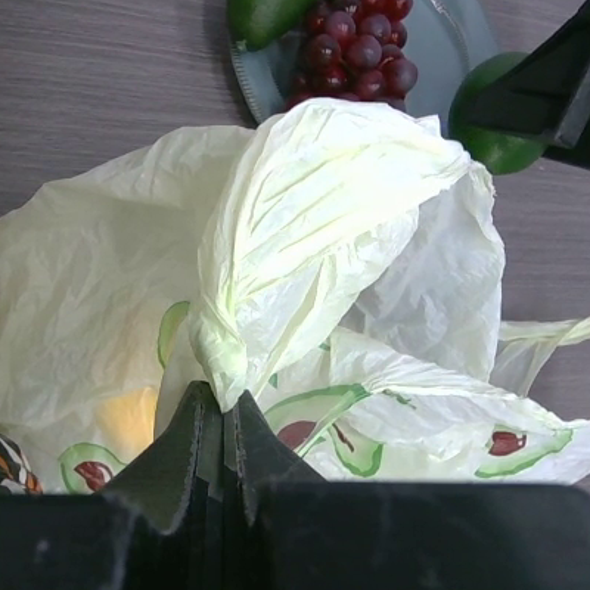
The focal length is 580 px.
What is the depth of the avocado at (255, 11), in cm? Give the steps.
Actual size ≈ 4.9 cm
Endpoints: (227, 11), (306, 11)
Size in pixels = 306 − 227 = 79 px
Depth = focal length × actual size ÷ size in pixels = 580 × 4.9 ÷ 79 = 36.0 cm
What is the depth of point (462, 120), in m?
0.360
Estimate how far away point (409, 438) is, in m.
0.278
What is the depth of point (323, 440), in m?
0.250
